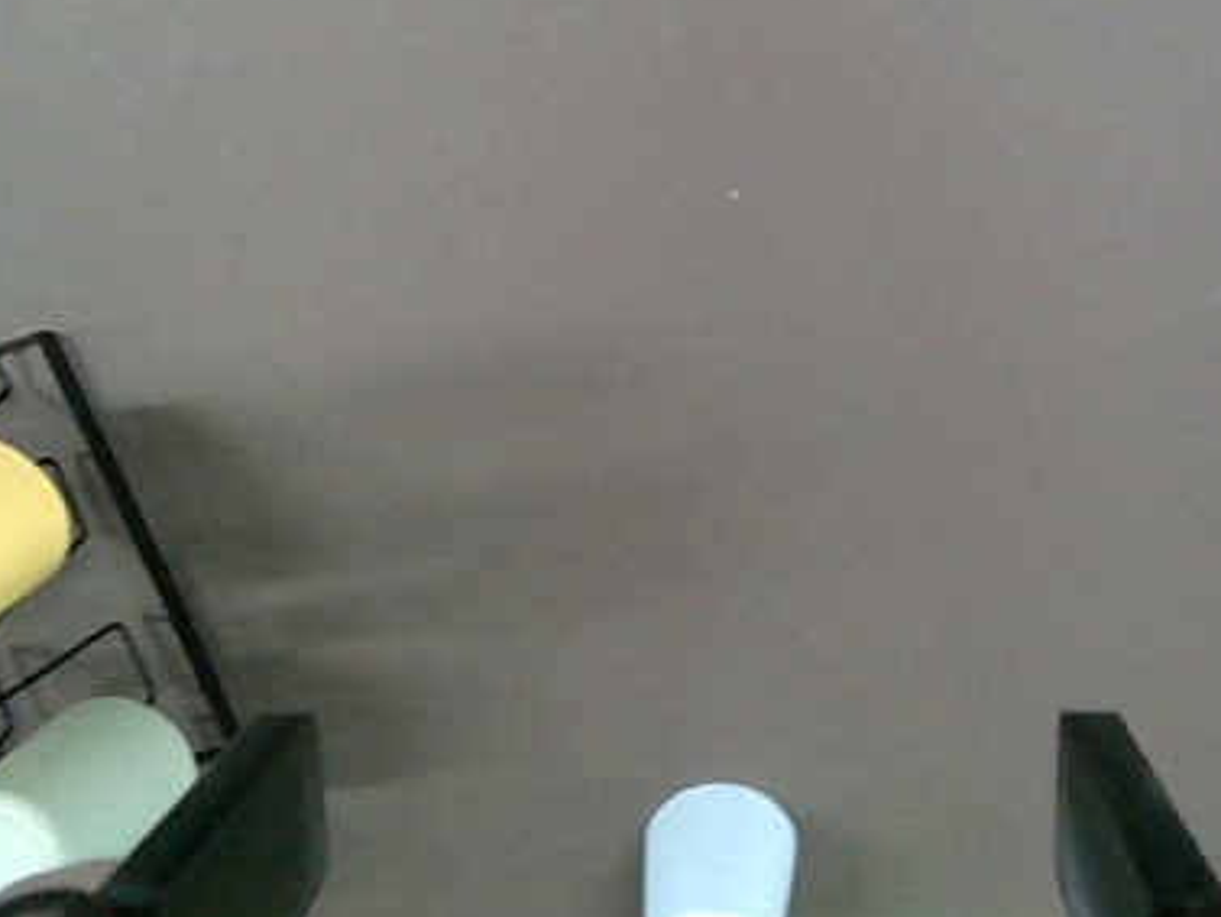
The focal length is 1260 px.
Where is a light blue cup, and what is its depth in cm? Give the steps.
Location: (723, 899)
Endpoints: (642, 900), (791, 900)
Size in the image = 791 − 642 = 149 px
True size ≈ 7.0 cm
Depth = focal length × true size ÷ size in the image = 1260 × 7.0 ÷ 149 = 59.2 cm
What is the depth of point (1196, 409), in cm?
57.5
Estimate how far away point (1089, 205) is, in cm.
55.0
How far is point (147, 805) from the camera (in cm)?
50.5
